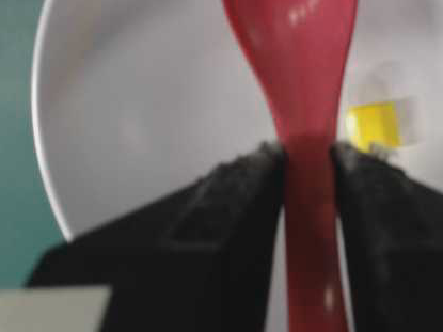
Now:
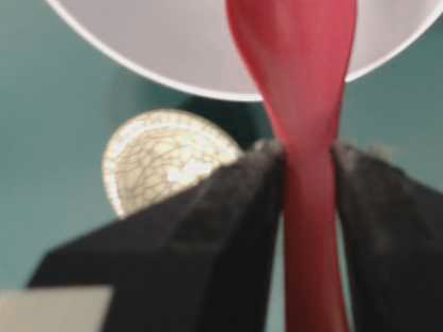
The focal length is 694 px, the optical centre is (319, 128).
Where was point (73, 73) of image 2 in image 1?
hidden
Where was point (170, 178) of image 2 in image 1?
out of view
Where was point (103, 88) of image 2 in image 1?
out of view
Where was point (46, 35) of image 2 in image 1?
hidden
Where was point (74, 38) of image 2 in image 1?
hidden
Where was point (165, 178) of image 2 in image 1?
out of view
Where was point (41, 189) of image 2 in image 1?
out of view
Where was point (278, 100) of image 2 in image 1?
moved
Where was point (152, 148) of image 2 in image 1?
out of view
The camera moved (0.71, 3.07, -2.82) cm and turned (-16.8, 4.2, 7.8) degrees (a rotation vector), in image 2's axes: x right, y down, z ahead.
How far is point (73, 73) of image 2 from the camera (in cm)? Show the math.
Match in image 1: hidden, so can't triangulate
Estimated depth ≈ 30.8 cm
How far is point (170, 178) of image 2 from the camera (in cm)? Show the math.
Match in image 1: out of view, so can't triangulate
Estimated depth ≈ 33.0 cm
